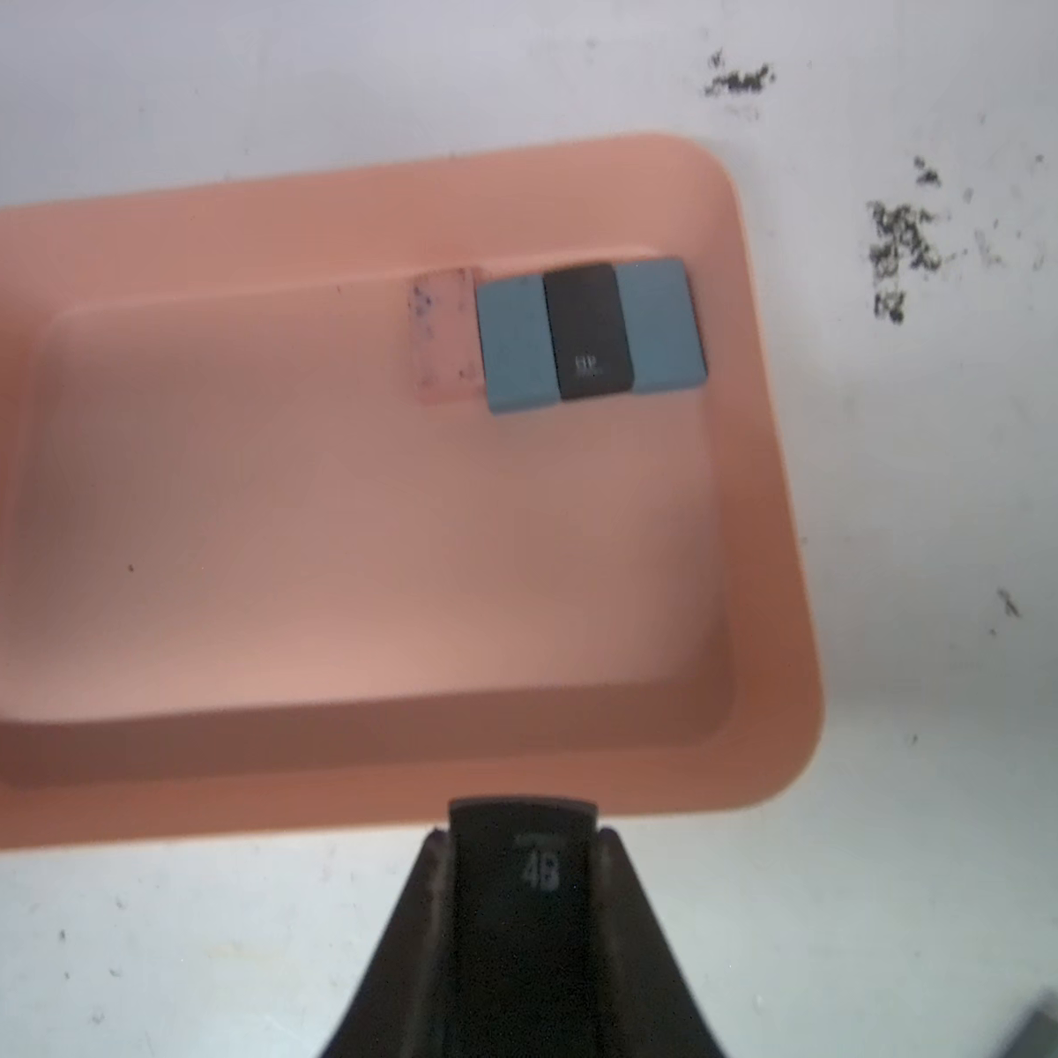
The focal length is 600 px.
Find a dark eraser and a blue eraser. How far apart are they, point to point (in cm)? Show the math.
Dark eraser: at (582, 292), depth ~ 20.9 cm
Blue eraser: at (664, 343), depth ~ 20.4 cm
Offset across the image ~ 3.3 cm
Depth offset = 20.9 - 20.4 = 0.5 cm
Distance = sqrt(offset across the image**2 + depth offset**2) = sqrt(3.3**2 + 0.5**2) = 3.3 cm
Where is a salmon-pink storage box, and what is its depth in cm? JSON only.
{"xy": [223, 589], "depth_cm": 20.4}
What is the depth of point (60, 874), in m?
0.19
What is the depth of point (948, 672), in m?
0.18
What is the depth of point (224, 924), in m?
0.18
